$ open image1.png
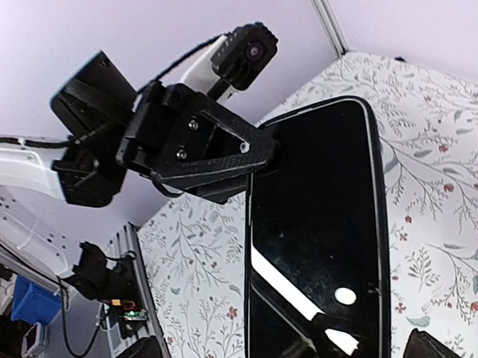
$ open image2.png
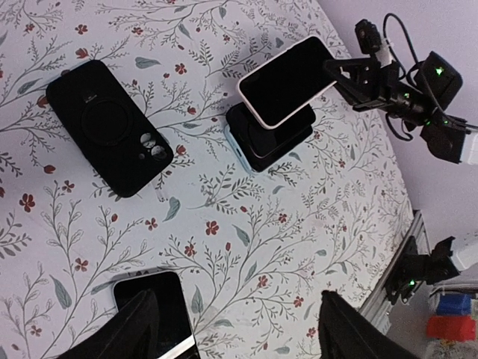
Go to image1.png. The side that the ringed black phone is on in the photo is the right.
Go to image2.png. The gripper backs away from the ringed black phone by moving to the right.
